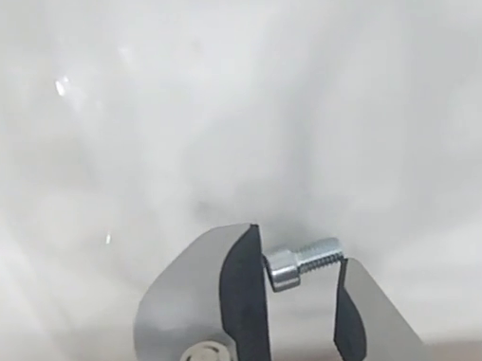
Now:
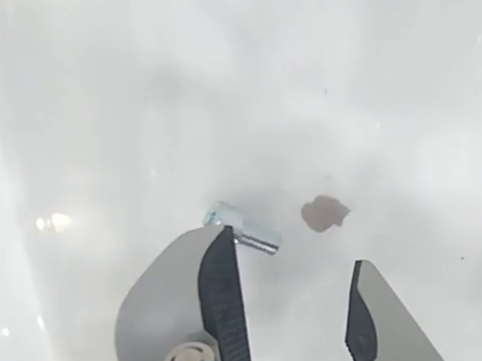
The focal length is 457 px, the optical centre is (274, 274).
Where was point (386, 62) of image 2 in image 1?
out of view
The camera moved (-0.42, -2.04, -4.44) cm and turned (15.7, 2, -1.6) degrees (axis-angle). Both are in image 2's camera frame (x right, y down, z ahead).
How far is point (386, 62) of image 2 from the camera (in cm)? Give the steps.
In image 1: out of view, so can't triangulate
Estimated depth ≈ 11.9 cm
